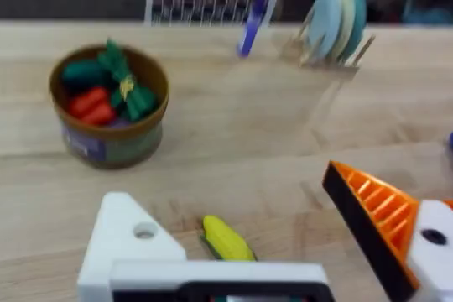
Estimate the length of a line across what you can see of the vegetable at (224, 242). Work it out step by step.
Physical size ≈ 3.8 cm
Edge pixels: (213, 254), (236, 231)
Apparent size = √((236 - 213)² + (254 - 231)²) = 33 px
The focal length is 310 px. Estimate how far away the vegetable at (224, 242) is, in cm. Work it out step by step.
Distance from the camera = focal length · physical size / apparent size = 310 · 3.8 / 33 = 35.7 cm
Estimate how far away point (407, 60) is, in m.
0.66
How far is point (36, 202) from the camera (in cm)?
37.3
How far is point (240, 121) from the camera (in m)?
0.50
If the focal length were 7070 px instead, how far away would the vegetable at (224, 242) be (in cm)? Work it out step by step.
Distance from the camera = focal length · physical size / apparent size = 7070 · 3.8 / 33 = 814.1 cm
